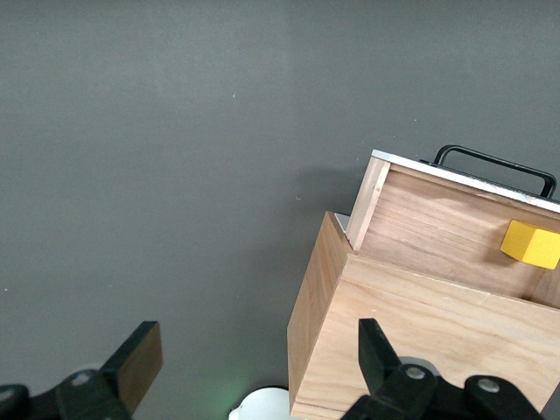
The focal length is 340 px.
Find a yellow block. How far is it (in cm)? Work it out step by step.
Pixel: (531, 244)
Endpoints: (527, 263), (538, 227)
Size in pixels = √((538 - 527)² + (263 - 227)²) = 38 px
Real size ≈ 5.1 cm
Distance = focal length × real size / size in pixels = 340 × 5.1 / 38 = 45.6 cm
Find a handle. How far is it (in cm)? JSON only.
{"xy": [512, 165], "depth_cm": 44.9}
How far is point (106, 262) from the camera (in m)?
0.64
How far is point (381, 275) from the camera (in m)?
0.41
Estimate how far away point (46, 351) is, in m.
0.69
